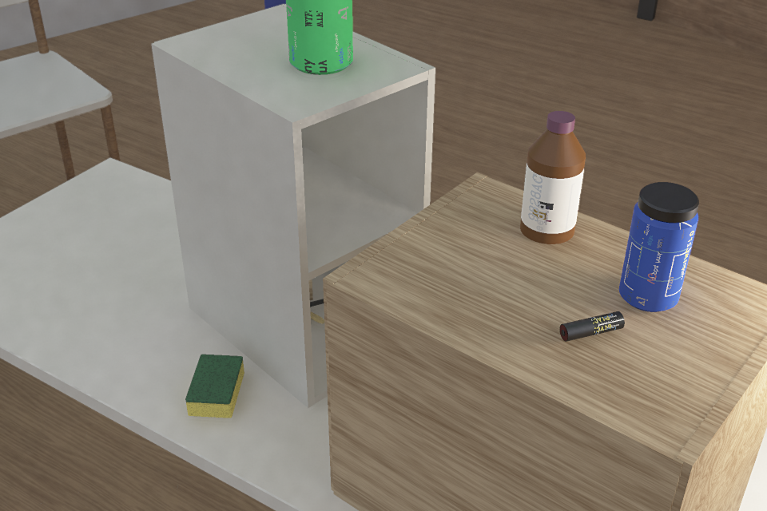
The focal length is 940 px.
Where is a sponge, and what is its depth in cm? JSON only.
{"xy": [215, 386], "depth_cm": 134.5}
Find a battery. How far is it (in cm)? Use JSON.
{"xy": [591, 326], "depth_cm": 94.6}
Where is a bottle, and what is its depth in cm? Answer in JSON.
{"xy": [553, 182], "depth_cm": 104.5}
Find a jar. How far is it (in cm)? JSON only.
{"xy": [659, 246], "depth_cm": 93.6}
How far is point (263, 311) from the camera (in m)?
1.34
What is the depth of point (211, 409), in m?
1.33
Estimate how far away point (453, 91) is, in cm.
364.5
